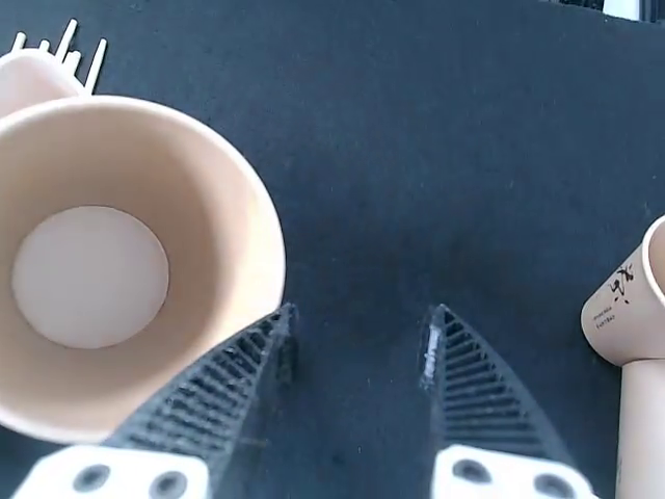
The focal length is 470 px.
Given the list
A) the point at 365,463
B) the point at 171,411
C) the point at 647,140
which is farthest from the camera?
the point at 647,140

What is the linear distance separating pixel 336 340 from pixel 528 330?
122mm

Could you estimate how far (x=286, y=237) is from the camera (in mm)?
321

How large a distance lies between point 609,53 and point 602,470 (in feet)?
0.928

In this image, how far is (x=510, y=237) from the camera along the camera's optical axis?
1.033 ft

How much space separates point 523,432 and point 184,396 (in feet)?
0.211

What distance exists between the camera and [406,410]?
0.952 feet

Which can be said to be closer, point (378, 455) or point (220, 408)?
point (220, 408)

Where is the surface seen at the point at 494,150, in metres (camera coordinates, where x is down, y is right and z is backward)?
(-0.065, 0.117, -0.330)

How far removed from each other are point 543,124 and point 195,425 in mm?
324

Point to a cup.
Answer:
(95,261)

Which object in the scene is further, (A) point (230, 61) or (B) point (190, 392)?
(A) point (230, 61)

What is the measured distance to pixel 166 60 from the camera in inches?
14.34

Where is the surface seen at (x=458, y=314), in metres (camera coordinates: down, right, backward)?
(0.046, 0.085, -0.304)

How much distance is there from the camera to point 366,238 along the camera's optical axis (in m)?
0.319

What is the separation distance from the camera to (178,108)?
1.160 ft

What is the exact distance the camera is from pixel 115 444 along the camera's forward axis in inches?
3.18

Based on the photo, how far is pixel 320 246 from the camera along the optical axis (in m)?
0.318
